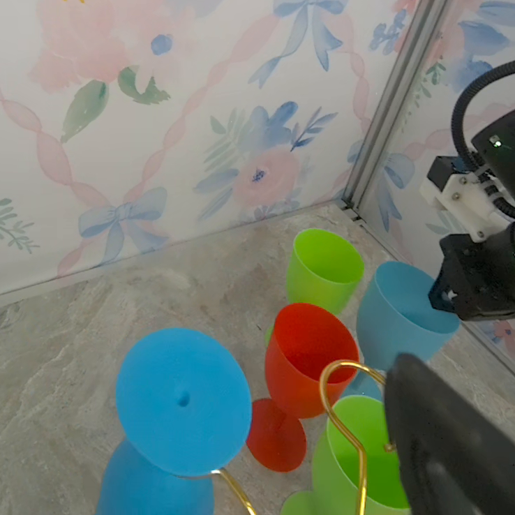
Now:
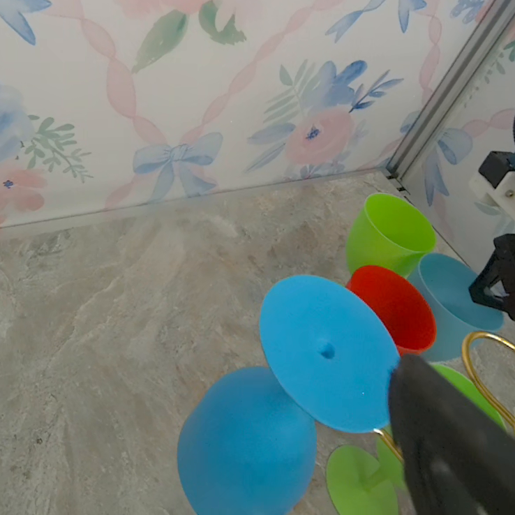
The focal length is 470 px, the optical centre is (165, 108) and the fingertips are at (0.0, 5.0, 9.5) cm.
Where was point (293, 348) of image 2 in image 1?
[146, 402]
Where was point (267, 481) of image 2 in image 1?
out of view
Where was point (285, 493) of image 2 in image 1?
out of view
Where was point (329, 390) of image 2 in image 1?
[179, 437]
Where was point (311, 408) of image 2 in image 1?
[155, 458]
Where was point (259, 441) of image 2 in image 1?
[143, 497]
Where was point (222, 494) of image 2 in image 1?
out of view
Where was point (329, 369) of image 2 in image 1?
[182, 416]
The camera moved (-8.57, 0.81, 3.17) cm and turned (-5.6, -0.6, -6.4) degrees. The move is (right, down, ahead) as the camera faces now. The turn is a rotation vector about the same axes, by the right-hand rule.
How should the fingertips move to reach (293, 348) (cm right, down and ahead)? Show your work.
Match in image 1: (146, 402)
Lens distortion: small
Corrected for the turn = (146, 402) rotated by (5.6, 0.6, 6.4) degrees = (123, 338)
Shift in x = 123 - 293 = -170 px
Pixels from centre = 123 - 165 = -42 px
Depth = (focal length · move right - pixels from centre · move ahead) / shift = (470 · (-8.57) - (-42) · 3.17) / (-170) = (-4027.9 - (-133.14)) / (-170) = -3894.76 / (-170) = 22.9 cm
Right of the camera ≈ 6.3 cm
Down from the camera ≈ 11.0 cm
Offset = (right, down, depth) - fingertips = (6.3, 11.0, 22.9) - (0.0, 5.0, 9.5) = (6.3, 6.0, 13.4) cm
Between the fingers? no
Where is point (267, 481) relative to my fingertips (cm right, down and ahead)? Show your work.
Match in image 1: out of view, so can't triangulate
Depth by eye ≈ 26.7 cm
Right of the camera ≈ 5.8 cm
Down from the camera ≈ 19.9 cm
Offset = (right, down, depth) - fingertips = (5.8, 19.9, 26.7) - (0.0, 5.0, 9.5) = (5.8, 14.9, 17.2) cm
Between the fingers? no
